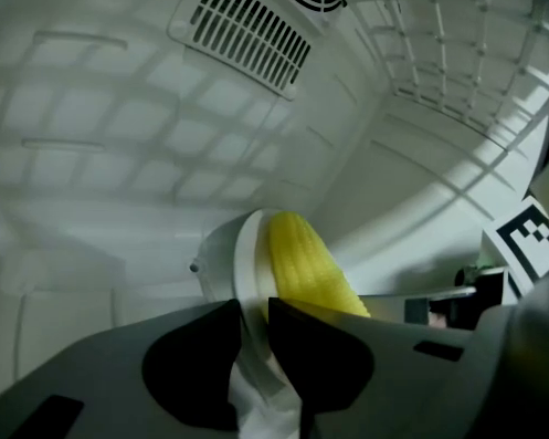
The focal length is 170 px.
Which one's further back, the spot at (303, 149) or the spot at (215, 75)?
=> The spot at (303, 149) is farther.
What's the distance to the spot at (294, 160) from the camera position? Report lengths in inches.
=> About 6.9 inches.
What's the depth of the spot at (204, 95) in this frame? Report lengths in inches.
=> 3.5 inches or so.
